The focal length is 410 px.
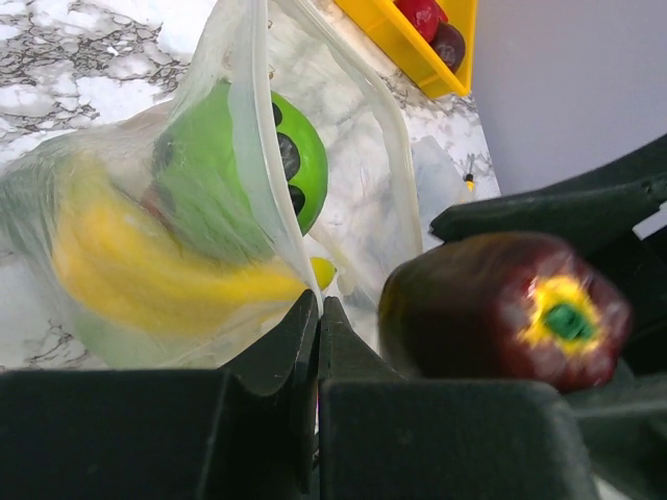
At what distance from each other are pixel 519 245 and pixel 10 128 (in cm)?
32.7

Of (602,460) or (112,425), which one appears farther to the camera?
(602,460)

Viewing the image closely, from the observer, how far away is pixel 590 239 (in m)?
0.17

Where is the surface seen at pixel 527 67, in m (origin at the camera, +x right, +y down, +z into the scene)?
(0.346, -0.339, 0.730)

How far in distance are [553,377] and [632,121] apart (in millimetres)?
751

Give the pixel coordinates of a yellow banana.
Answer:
(146, 276)

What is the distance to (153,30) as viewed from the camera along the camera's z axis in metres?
0.35

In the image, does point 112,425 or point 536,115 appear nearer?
point 112,425

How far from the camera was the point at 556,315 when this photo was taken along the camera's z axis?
112 mm

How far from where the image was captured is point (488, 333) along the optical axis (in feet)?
0.38

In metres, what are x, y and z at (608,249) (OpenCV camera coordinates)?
(0.118, -0.002, 0.175)

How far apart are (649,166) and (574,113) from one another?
66.6 centimetres

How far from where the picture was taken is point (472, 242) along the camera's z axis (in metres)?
0.14

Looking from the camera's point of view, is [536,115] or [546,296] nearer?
[546,296]

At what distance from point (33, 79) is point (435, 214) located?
1.519ft

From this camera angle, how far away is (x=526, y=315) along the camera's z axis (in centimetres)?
11.1

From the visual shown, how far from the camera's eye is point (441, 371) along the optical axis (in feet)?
0.43

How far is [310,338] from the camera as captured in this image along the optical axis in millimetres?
101
